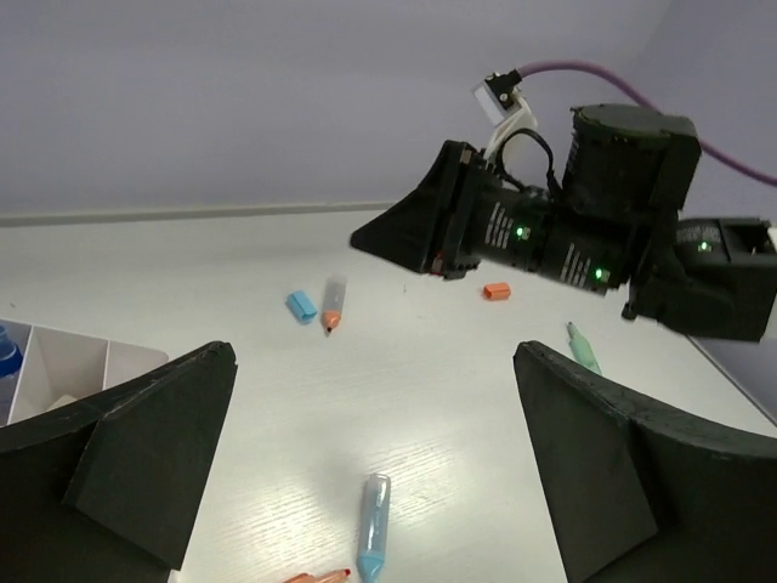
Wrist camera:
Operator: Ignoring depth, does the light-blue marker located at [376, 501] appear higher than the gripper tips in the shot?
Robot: no
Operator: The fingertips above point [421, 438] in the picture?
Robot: yes
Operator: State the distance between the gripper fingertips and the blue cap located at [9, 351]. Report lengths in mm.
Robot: around 342 mm
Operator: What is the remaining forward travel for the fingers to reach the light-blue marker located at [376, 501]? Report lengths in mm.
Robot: around 53 mm
